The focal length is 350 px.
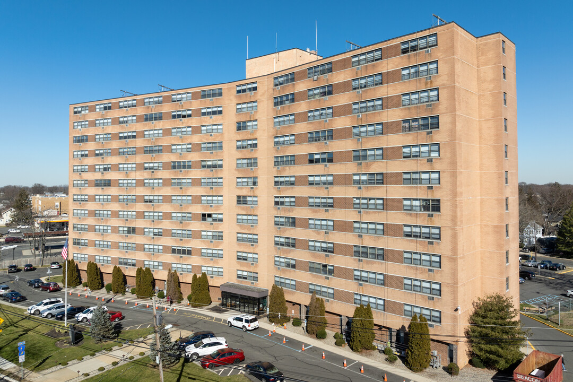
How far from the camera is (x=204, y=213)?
55.6m

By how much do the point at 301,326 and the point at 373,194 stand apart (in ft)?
64.3

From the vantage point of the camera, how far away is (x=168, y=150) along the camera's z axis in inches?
2301

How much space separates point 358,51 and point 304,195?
18.8 meters

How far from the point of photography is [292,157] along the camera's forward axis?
47594 mm

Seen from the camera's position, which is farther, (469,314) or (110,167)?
(110,167)

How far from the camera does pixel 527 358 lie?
30.8 metres

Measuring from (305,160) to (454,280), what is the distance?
2242 centimetres

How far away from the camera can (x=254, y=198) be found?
5131 centimetres

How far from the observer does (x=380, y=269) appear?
3834cm

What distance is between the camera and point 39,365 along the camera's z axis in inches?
1356

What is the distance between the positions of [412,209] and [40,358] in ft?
136

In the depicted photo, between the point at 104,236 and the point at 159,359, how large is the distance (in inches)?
1854

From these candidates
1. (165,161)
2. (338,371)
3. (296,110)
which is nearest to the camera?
(338,371)

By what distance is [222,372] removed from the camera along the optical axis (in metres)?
32.8

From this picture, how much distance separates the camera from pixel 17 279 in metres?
69.4

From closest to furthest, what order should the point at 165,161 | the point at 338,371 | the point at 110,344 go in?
the point at 338,371
the point at 110,344
the point at 165,161

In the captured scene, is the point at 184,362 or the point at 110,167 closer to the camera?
the point at 184,362

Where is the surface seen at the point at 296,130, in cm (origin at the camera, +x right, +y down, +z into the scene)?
(132, -812, 4719)

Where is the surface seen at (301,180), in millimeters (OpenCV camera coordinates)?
(2009, -1374, 46469)

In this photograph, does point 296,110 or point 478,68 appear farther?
point 296,110

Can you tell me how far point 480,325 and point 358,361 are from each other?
12464 mm

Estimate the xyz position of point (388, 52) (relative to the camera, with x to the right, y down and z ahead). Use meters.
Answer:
(11.31, -15.37, 38.75)
